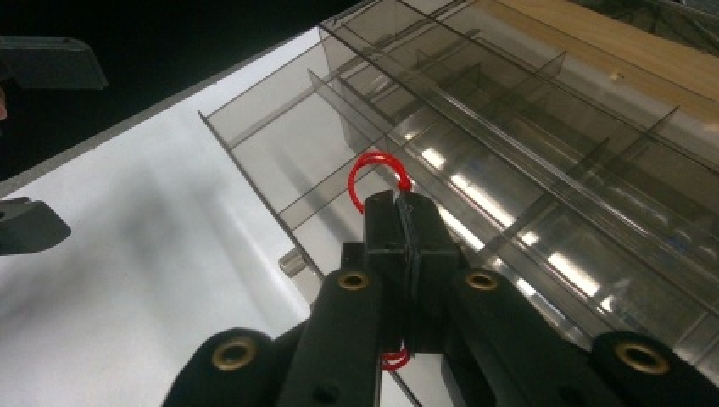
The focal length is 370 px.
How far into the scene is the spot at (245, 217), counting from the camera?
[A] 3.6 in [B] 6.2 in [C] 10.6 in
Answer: C
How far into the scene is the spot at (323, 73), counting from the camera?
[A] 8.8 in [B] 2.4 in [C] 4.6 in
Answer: A
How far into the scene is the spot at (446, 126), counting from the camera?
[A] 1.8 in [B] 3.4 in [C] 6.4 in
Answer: C
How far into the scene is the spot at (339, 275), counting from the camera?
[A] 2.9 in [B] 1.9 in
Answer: A
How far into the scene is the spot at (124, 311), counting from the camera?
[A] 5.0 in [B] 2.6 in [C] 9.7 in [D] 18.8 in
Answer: C
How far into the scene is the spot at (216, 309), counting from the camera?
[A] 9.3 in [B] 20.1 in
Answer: A
